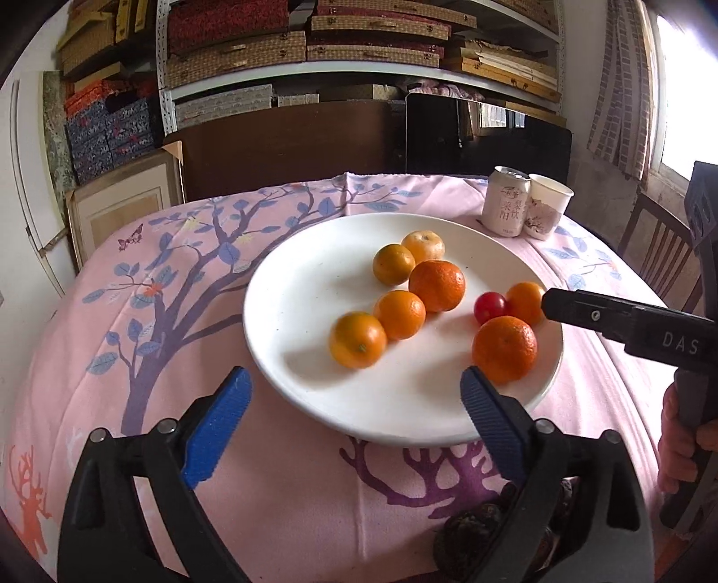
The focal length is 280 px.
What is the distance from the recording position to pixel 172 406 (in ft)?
0.52

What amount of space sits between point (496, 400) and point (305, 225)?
32.0 cm

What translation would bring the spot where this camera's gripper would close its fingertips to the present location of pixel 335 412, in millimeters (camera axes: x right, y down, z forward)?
(-11, 32, 16)

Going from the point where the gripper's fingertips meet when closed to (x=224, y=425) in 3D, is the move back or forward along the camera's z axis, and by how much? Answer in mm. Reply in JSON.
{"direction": "back", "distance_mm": 47}

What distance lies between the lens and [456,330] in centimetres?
21.1

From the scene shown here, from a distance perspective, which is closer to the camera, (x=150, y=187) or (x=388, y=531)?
(x=388, y=531)

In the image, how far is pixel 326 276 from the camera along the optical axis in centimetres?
25.7

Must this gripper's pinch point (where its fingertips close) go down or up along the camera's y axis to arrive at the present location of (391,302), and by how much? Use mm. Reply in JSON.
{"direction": "up", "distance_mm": 29}

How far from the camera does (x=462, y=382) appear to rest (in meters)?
0.11

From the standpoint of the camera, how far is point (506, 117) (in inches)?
34.35

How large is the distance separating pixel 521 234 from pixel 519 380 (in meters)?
0.28

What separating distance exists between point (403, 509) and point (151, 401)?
190 millimetres

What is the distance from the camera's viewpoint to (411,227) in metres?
0.30

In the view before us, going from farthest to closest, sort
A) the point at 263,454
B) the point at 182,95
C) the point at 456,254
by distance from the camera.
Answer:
the point at 182,95 → the point at 456,254 → the point at 263,454

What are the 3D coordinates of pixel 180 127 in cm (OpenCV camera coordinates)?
(-69.0, -66.1, 77.4)

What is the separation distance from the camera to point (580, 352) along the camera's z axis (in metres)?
0.19

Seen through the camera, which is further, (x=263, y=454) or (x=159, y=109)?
(x=159, y=109)

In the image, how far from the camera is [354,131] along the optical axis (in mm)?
918

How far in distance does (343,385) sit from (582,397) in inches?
7.68

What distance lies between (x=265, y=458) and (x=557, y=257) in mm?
398

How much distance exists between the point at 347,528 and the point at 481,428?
0.09 m

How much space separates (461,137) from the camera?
0.91 meters

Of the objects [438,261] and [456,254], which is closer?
[438,261]

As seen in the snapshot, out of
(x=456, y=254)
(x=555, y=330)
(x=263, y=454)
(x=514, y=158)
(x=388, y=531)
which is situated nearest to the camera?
(x=388, y=531)

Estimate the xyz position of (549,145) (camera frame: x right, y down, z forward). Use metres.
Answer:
(0.958, -0.739, 0.955)

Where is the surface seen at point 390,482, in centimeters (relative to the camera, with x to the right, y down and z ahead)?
(2.0, 10.6, 13.0)

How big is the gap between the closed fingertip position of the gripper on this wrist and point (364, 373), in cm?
5.5
